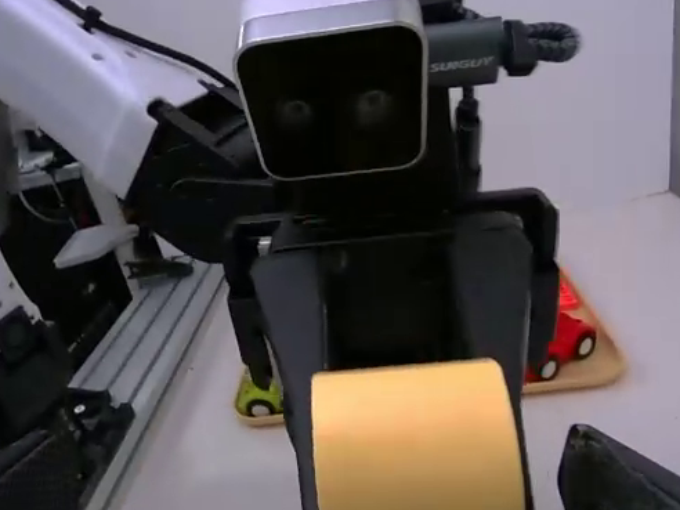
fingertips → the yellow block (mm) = 23
